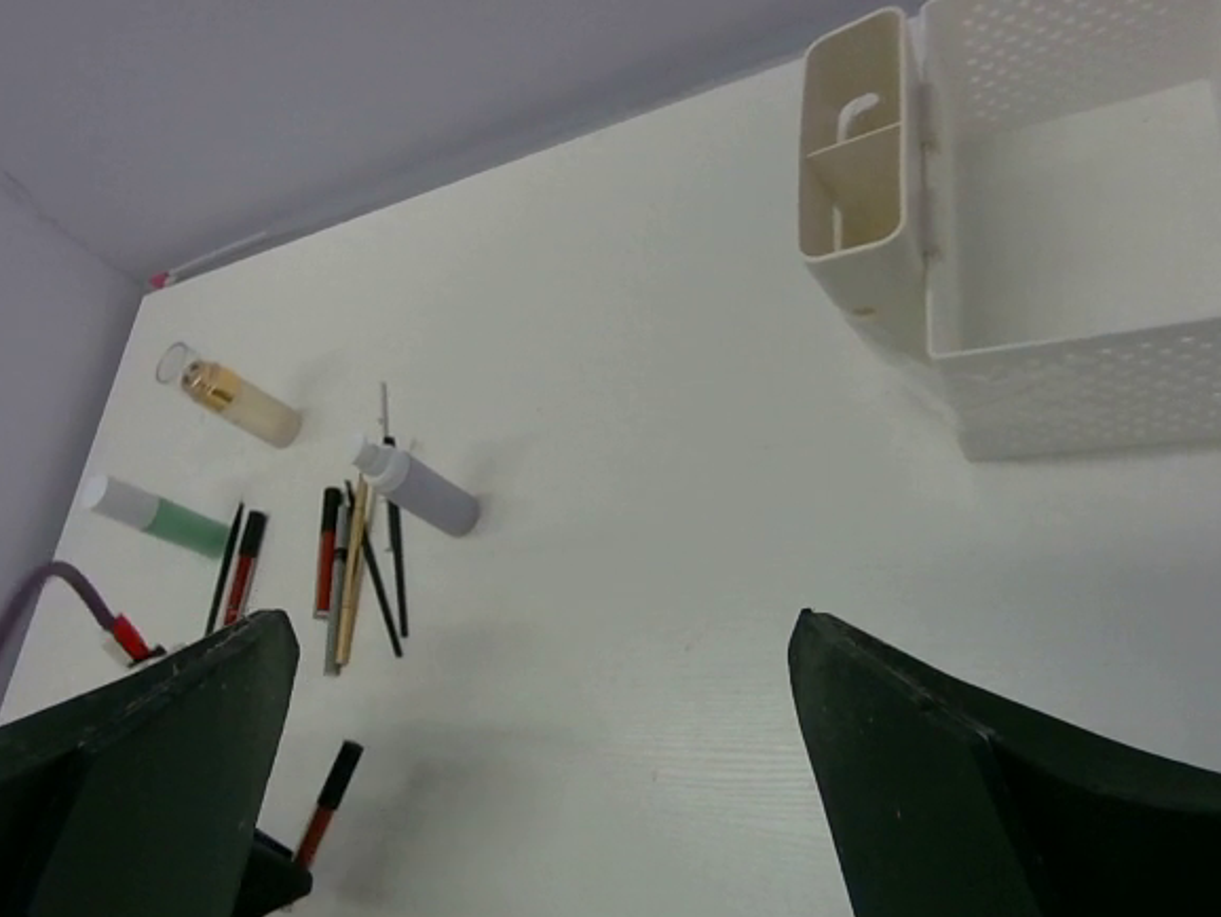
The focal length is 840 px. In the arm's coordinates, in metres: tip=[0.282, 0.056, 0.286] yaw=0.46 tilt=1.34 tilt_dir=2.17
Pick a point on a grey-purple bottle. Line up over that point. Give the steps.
Grey-purple bottle: pixel (423, 487)
Where the gripper would land: (879, 791)
Gap right in the picture ~ -0.228 m
Gap up in the picture ~ 0.190 m
Picture right, in the arm's axes = (cos(yaw), sin(yaw)) = (cos(0.46), sin(0.46)) = (0.896, 0.444)
Picture up, in the arm's axes = (-sin(yaw), cos(yaw)) = (-0.444, 0.896)
Move = gap right * picture right + gap up * picture up = -0.228 * (0.896, 0.444) + 0.190 * (-0.444, 0.896) = (-0.289, 0.069) m
Target = tip + move = (0.282, 0.056) + (-0.289, 0.069) = (-0.007, 0.125) m
Distance to move = sqrt((-0.289)**2 + 0.069**2) = 0.297 m
Lined up to begin with (within 0.02 m)? 0.297 >= 0.02, so no
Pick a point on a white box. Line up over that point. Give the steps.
White box: pixel (1074, 233)
Where the gripper would land: (879, 791)
Gap right in the picture ~ 0.139 m
Gap up in the picture ~ 0.257 m
Picture right, in the arm's axes = (cos(yaw), sin(yaw)) = (cos(0.46), sin(0.46)) = (0.896, 0.444)
Picture up, in the arm's axes = (-sin(yaw), cos(yaw)) = (-0.444, 0.896)
Move = gap right * picture right + gap up * picture up = 0.139 * (0.896, 0.444) + 0.257 * (-0.444, 0.896) = (0.010, 0.292) m
Target = tip + move = (0.282, 0.056) + (0.010, 0.292) = (0.292, 0.348) m
Distance to move = sqrt(0.010**2 + 0.292**2) = 0.292 m
Lined up to begin with (within 0.02 m)? 0.292 >= 0.02, so no
